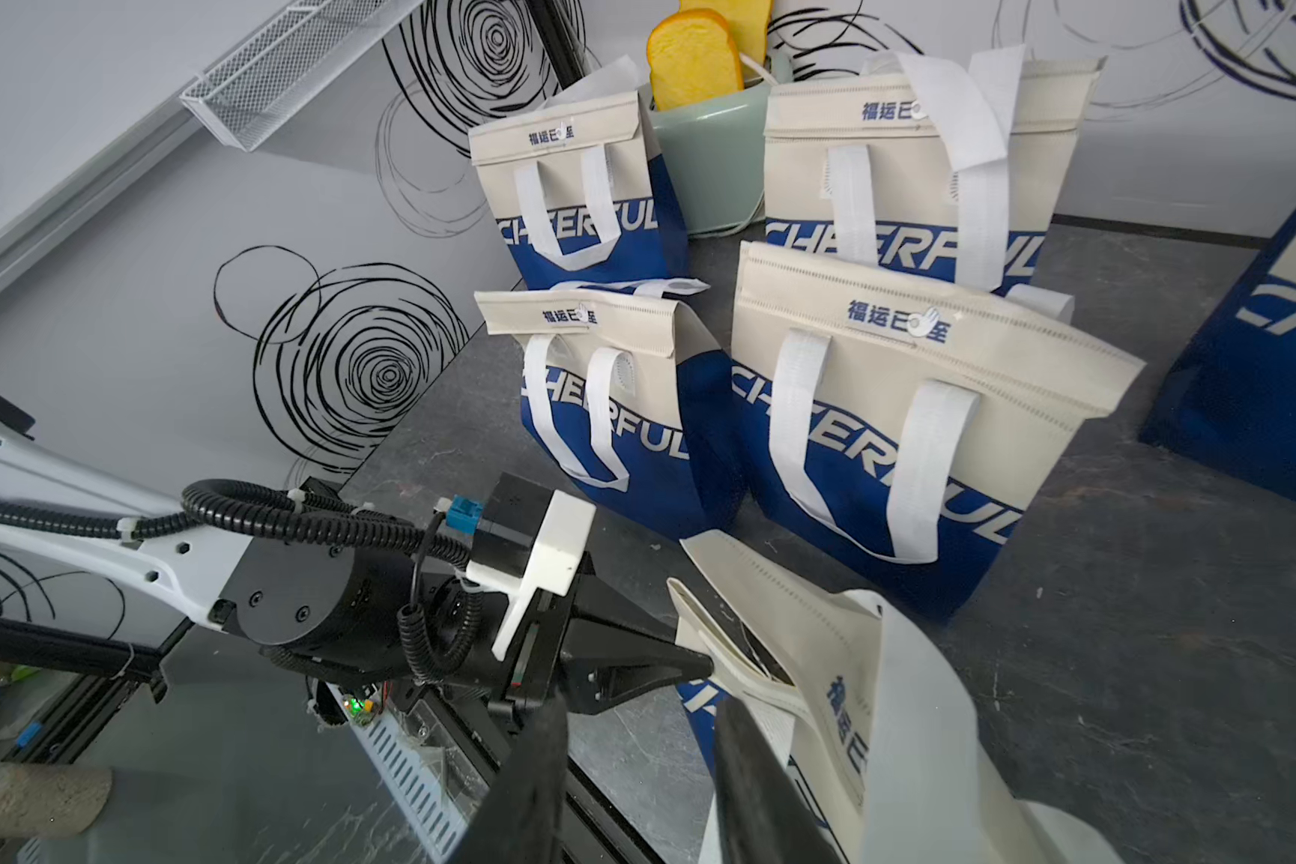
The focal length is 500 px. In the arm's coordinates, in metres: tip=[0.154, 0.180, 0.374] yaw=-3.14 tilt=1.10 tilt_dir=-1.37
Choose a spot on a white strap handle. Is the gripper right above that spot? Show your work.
White strap handle: at (941, 410)
Going straight down, the gripper lands at: (814, 783)
Offset right in the image ≈ 0.103 m
Offset up in the image ≈ 0.137 m
Image right, in the arm's axes = (cos(yaw), sin(yaw)) = (cos(-3.14), sin(-3.14)) = (-1.000, -0.002)
Image up, in the arm's axes = (-sin(yaw), cos(yaw)) = (0.002, -1.000)
Move = offset right × image right + offset up × image up = 0.103 × (-1.000, -0.002) + 0.137 × (0.002, -1.000) = (-0.103, -0.137) m
Target = tip + move = (0.154, 0.180) + (-0.103, -0.137) = (0.051, 0.043) m
Distance to move = √((-0.103)² + (-0.137)²) = 0.171 m
Lined up (within 0.02 m)? 0.171 ≥ 0.02, so no
